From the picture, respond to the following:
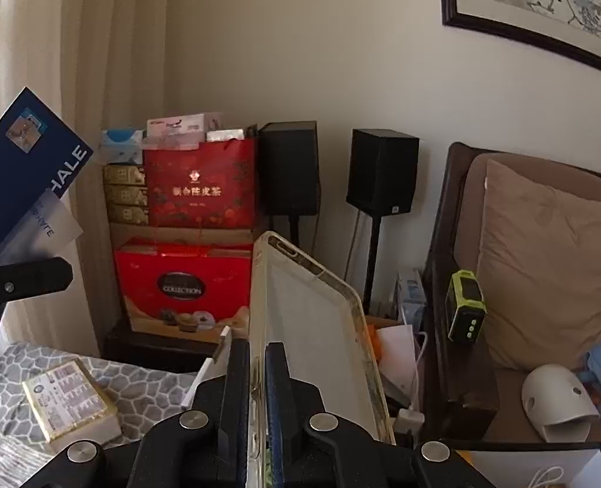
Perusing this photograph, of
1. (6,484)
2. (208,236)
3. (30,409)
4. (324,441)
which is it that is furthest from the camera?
(208,236)

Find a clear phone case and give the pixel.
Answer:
(311,335)

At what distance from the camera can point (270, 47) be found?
102.3cm

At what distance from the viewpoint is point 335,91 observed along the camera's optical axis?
3.458 feet

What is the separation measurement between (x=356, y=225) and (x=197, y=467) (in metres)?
1.112

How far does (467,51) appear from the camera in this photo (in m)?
0.944

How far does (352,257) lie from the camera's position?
1.189 meters

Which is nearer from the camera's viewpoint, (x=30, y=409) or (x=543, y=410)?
(x=30, y=409)

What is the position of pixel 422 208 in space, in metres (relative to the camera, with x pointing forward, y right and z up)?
(1.136, 0.399, 0.117)

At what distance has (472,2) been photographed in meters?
0.872

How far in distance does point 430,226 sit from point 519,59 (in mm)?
663

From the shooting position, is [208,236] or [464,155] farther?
[464,155]

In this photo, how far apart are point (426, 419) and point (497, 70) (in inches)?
40.46

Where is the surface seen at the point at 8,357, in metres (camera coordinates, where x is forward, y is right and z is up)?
(0.451, -0.498, -0.197)

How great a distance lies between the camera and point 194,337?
2.787 feet

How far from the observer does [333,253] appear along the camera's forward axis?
3.916 ft

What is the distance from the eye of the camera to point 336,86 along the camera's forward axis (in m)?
1.048

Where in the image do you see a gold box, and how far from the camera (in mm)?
[70,400], 346 mm

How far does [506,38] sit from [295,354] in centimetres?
124.1
